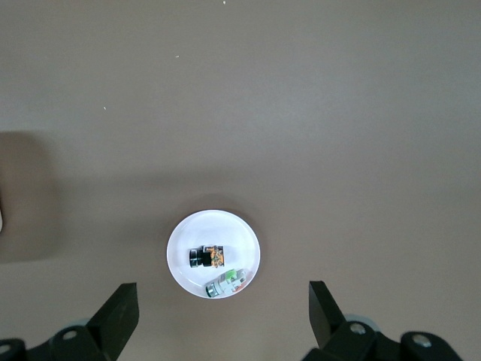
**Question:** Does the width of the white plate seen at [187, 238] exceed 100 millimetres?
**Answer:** yes

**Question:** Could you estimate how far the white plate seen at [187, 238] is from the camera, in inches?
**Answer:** 22.9 inches

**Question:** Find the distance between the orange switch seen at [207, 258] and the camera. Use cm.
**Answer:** 56.1 centimetres

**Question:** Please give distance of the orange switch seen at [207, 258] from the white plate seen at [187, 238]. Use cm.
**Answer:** 5.7 centimetres

